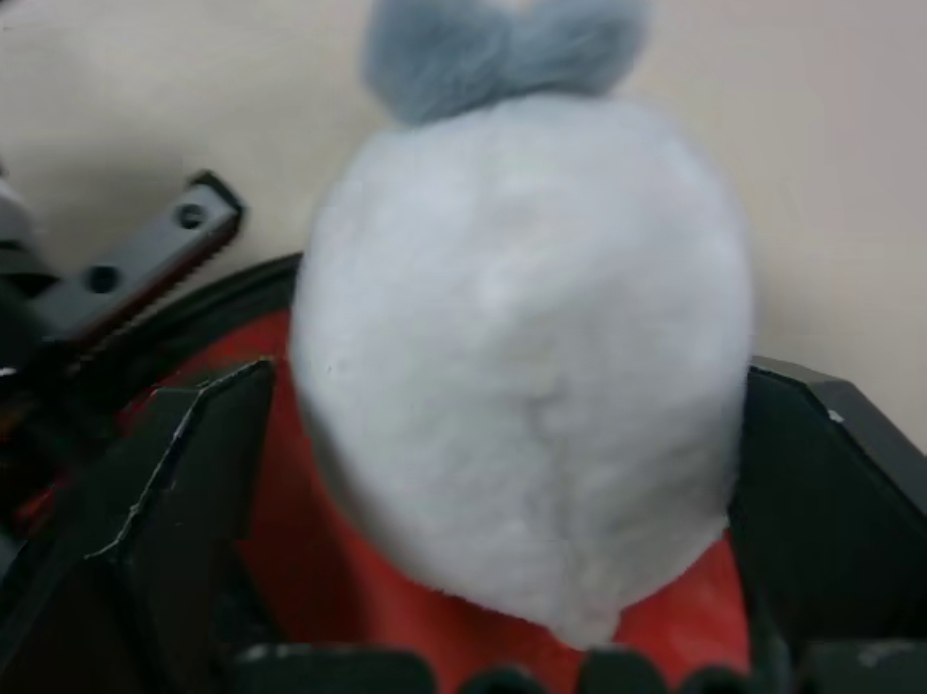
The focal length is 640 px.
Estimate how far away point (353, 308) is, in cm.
8.2
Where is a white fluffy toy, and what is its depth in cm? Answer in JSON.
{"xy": [522, 313], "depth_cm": 7.3}
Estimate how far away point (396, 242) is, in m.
0.079
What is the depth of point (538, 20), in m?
0.080
